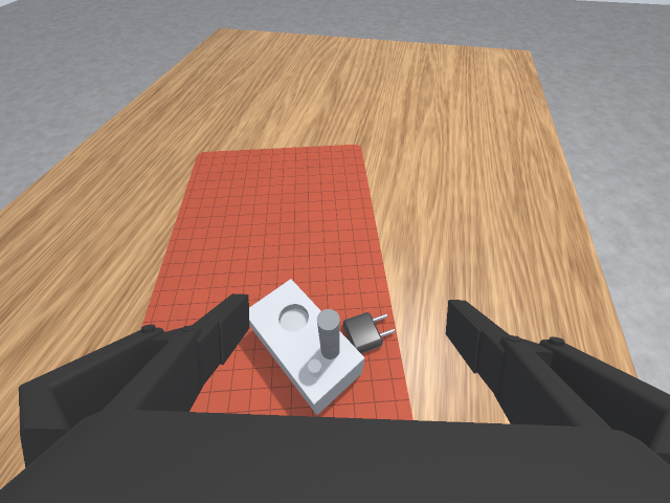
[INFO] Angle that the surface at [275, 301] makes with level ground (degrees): 0
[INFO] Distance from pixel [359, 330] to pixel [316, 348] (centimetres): 6.3
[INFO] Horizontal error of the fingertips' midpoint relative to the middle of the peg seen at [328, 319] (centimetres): 3.5
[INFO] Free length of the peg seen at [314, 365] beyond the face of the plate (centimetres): 1.4
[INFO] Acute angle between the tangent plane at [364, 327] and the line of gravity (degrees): 90
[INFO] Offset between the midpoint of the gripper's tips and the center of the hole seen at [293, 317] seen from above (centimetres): 8.3
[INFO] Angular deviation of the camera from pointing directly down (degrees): 37
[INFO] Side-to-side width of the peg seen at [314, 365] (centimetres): 1.2
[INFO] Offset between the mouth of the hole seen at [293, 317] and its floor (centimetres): 1.0
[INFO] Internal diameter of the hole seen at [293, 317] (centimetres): 3.0
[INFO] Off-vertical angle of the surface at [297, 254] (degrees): 90
